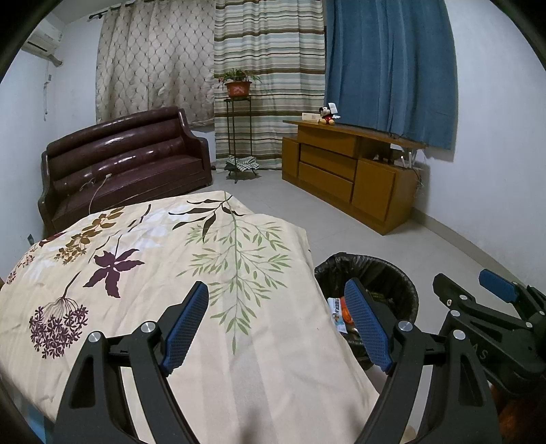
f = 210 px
Prompt: Give me the depth of pixel 428,121. Use cm. Answer in JSON.
Response: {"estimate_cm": 114.7}

Prompt: Is pixel 197,102 in excess of 400 centimetres from the lens? Answer in JSON.
Response: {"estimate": false}

Prompt: How much farther than pixel 242,349 is pixel 429,232 from the camera? Use cm. Answer in JSON.
Response: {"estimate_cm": 123.2}

Prompt: Give me the range from the camera to pixel 437,113. Use cm. Answer in JSON.
Response: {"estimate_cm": 104.6}

Prompt: What's the distance to pixel 238,368 from the camera position? Use cm. Answer in JSON.
Response: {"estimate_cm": 17.3}

Prompt: What depth does the camera see pixel 314,79 at? Use cm. Answer in JSON.
Response: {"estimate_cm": 191.9}

